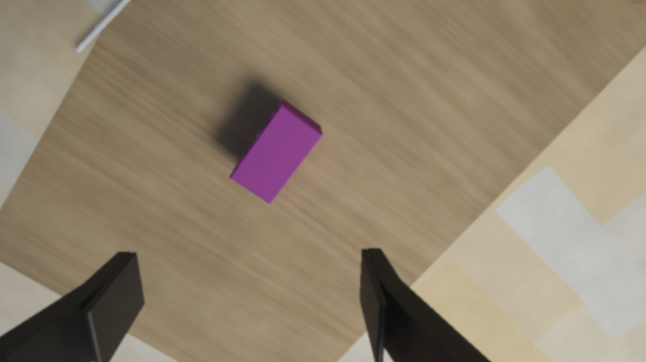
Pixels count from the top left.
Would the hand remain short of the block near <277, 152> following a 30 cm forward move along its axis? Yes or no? No.
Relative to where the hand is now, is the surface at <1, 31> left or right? Left.
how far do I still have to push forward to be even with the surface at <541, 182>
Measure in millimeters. 135 mm.
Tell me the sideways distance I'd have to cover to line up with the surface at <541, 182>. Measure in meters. 0.18 m right.
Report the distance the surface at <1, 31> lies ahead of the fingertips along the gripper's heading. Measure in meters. 0.14 m.
